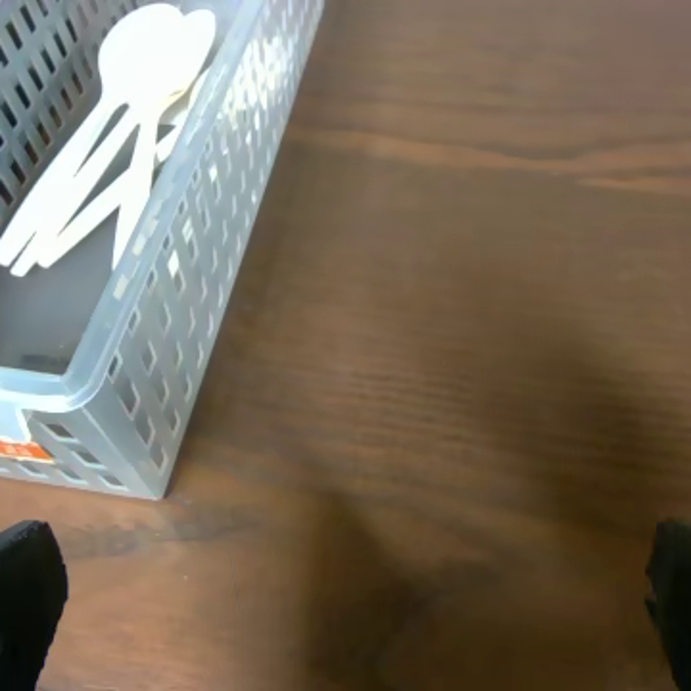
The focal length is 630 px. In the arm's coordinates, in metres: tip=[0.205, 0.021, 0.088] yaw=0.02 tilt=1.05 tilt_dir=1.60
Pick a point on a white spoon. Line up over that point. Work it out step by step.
White spoon: pixel (39, 217)
Going straight down, the gripper lands at: (352, 670)
Error right in the image ≈ -0.135 m
Error up in the image ≈ 0.173 m
Image right, in the arm's axes = (cos(yaw), sin(yaw)) = (cos(0.02), sin(0.02)) = (1.000, 0.020)
Image up, in the arm's axes = (-sin(yaw), cos(yaw)) = (-0.020, 1.000)
Move = error right × image right + error up × image up = -0.135 × (1.000, 0.020) + 0.173 × (-0.020, 1.000) = (-0.138, 0.170) m
Target = tip + move = (0.205, 0.021) + (-0.138, 0.170) = (0.067, 0.191) m
Length of the move = √((-0.138)² + 0.170²) = 0.219 m
Already lined up (within 0.02 m)? 0.219 ≥ 0.02, so no
